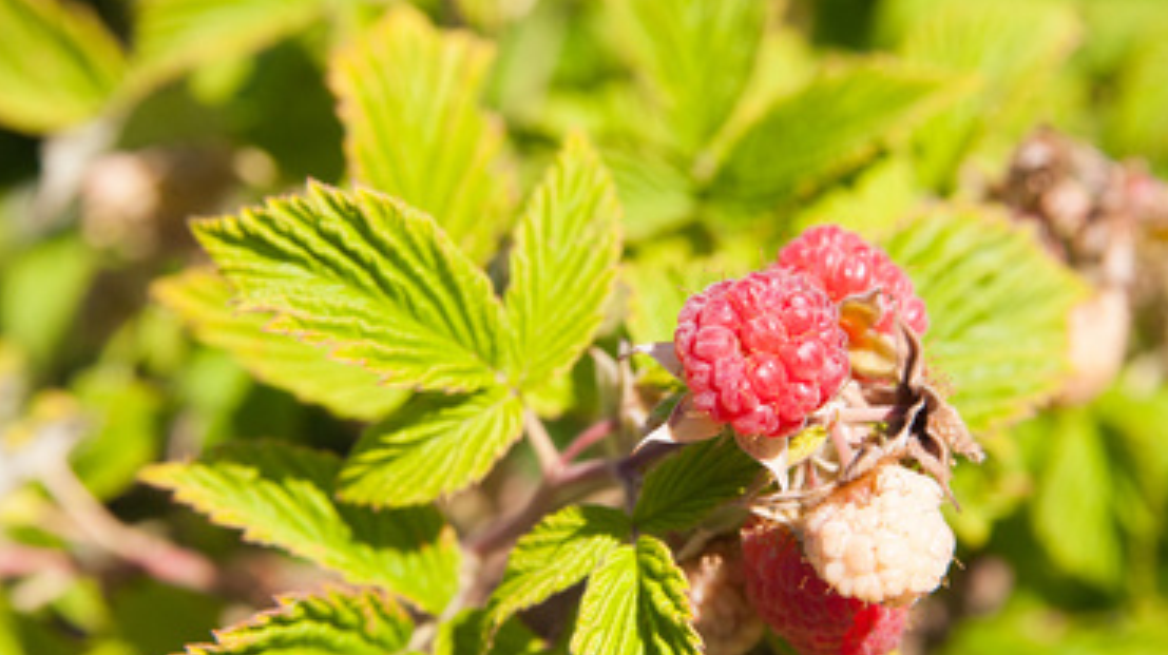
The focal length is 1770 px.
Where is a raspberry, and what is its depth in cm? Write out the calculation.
Pixel: (761, 352)
Edge pixels: (678, 333), (849, 368)
Size in pixels = √((849 − 678)² + (368 − 333)²) = 175 px
True size ≈ 1.7 cm
Depth = focal length × true size / size in pixels = 1770 × 1.7 / 175 = 17.2 cm
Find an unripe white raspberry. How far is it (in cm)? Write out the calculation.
Pixel: (881, 536)
Edge pixels: (805, 548), (948, 526)
Size in pixels = √((948 − 805)² + (548 − 526)²) = 145 px
True size ≈ 1.4 cm
Depth = focal length × true size / size in pixels = 1770 × 1.4 / 145 = 17.1 cm
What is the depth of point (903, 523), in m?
0.165
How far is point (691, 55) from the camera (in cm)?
25.2
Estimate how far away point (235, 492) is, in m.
0.206
